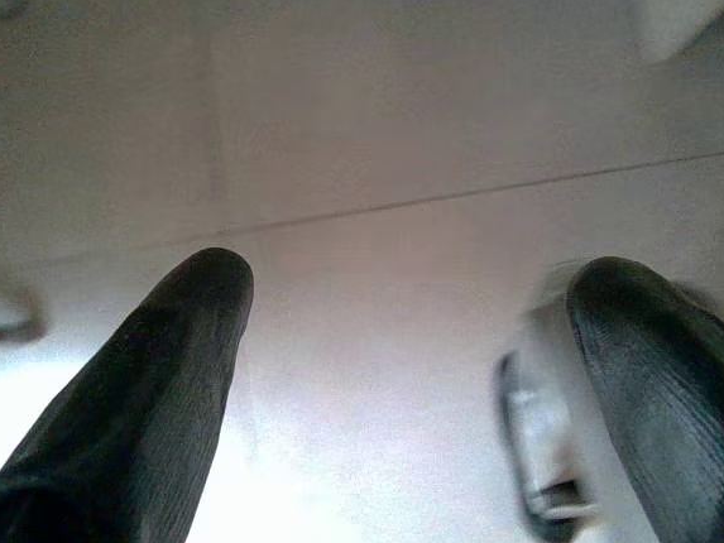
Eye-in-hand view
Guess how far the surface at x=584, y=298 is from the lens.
About 94 mm.

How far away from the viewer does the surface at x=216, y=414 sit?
About 83 mm.

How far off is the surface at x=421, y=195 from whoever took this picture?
About 542 mm.

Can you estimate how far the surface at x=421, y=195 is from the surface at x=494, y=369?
About 194 mm.

